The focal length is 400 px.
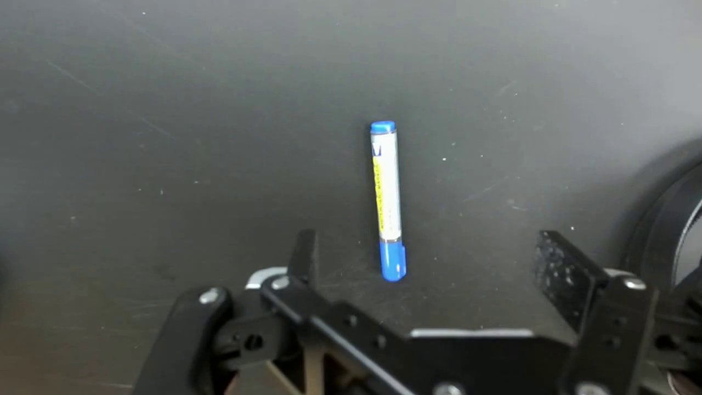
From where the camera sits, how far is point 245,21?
28.2 centimetres

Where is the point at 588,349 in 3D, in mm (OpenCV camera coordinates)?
(48, 30, 81)

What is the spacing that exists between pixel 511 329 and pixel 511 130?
179mm

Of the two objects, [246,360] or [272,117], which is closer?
[246,360]

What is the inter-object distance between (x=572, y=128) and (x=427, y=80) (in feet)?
0.38

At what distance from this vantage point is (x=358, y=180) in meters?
0.32

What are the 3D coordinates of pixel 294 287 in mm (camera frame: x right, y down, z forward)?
(-17, 25, 113)

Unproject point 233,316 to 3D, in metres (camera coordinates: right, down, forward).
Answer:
(-0.033, 0.032, 0.110)

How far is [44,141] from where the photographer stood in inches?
12.42

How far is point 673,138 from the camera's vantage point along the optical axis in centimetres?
30.0

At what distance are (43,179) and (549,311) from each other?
1.438ft

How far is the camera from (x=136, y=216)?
0.33 metres

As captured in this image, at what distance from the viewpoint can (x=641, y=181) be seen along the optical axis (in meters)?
0.31

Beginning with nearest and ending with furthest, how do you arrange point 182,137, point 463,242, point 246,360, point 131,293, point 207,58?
1. point 246,360
2. point 207,58
3. point 182,137
4. point 463,242
5. point 131,293

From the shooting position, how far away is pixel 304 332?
0.09 m

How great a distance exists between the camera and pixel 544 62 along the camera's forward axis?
28.5 cm

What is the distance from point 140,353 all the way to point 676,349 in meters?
0.41

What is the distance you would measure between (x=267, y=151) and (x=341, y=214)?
0.08m

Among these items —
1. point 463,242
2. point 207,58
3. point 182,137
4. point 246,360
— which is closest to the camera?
point 246,360

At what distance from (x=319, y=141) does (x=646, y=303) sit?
0.24 meters

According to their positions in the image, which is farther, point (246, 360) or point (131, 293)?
point (131, 293)

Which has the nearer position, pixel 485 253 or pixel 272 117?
pixel 272 117

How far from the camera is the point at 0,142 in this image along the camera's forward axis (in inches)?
12.48
